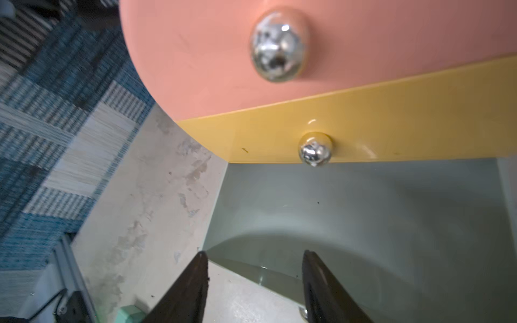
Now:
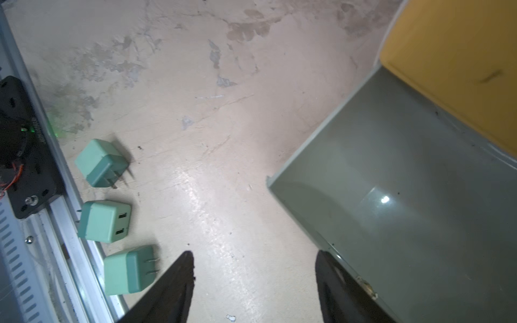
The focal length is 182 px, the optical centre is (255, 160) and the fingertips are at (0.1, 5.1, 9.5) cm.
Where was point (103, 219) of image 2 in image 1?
out of view
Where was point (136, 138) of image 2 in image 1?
[149, 290]
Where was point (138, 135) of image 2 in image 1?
[150, 286]
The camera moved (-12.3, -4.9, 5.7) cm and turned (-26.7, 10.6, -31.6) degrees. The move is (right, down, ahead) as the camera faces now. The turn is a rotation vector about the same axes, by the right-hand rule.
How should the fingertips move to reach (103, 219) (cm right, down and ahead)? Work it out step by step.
Same point in image 1: out of view, so can't triangulate
Depth ≈ 21.4 cm
Right of the camera ≈ -17.9 cm
Down from the camera ≈ 6.6 cm
From the fingertips = (right, down, depth) - fingertips = (-17.9, 6.6, 21.4) - (0.1, 5.1, 9.5) = (-18.0, 1.5, 11.9) cm
Between the fingers? no
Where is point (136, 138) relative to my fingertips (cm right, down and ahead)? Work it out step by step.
Same point in image 1: (149, 290)
Lens distortion: small
Corrected for the turn = (149, 290) rotated by (26.7, -10.6, 31.6) degrees = (84, 122)
Shift in x = 84 - 136 = -52 px
Pixels from centre = 84 - 255 = -171 px
Depth = (focal length × move right - pixels from centre × move ahead) / shift = (182 × (-12.3) - (-171) × 5.7) / (-52) = (-2238.6 - (-974.7)) / (-52) = -1263.9 / (-52) = 24.3 cm
Right of the camera ≈ -16.0 cm
Down from the camera ≈ -2.7 cm
From the fingertips = (right, down, depth) - fingertips = (-16.0, -2.7, 24.3) - (0.1, 5.1, 9.5) = (-16.1, -7.8, 14.8) cm
Between the fingers? no
